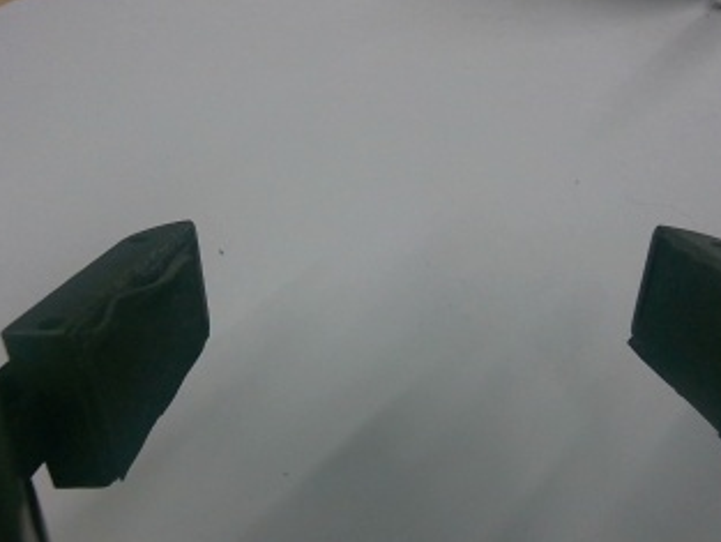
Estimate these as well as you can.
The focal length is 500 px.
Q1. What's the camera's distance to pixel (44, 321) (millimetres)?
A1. About 66 millimetres

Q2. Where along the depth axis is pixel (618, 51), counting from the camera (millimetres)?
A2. About 211 millimetres

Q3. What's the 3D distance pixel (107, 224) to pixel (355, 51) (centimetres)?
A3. About 13.6 centimetres

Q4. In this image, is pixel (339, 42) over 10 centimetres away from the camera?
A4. Yes

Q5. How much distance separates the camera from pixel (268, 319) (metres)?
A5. About 0.151 metres

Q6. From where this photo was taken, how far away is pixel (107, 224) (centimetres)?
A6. About 18.7 centimetres

